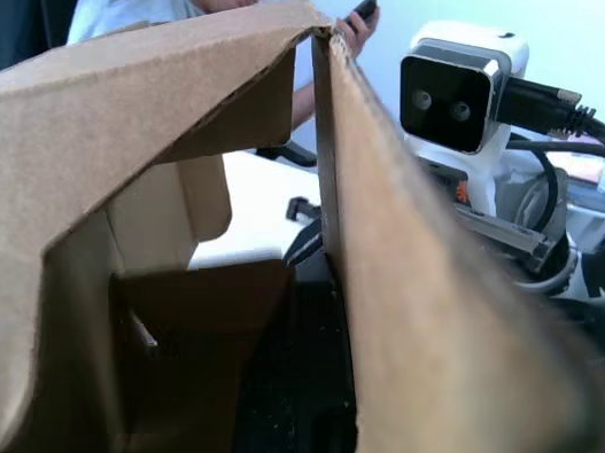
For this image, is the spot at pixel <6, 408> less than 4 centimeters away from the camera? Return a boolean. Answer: false
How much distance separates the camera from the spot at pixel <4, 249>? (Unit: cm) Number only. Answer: 8.1
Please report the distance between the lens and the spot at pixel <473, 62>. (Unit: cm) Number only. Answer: 15.9
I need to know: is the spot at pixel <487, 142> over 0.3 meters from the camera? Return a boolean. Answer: false
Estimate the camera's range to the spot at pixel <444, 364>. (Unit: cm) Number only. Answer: 6.1
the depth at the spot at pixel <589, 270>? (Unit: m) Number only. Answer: 0.319
